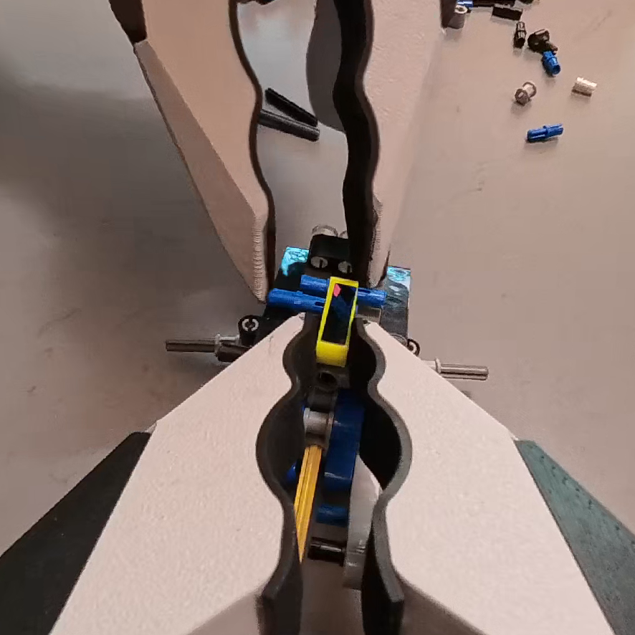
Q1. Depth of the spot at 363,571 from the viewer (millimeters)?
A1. 139 millimeters.

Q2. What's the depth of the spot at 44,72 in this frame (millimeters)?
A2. 289 millimeters from the camera.

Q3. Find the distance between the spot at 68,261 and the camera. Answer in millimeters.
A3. That's 220 millimeters.

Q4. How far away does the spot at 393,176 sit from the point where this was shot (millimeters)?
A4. Roughly 150 millimeters from the viewpoint.

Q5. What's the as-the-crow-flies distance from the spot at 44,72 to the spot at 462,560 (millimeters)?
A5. Just about 300 millimeters.

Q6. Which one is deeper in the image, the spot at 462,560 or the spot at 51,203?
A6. The spot at 51,203 is more distant.

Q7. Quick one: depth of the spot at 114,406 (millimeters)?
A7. Somewhere near 185 millimeters.

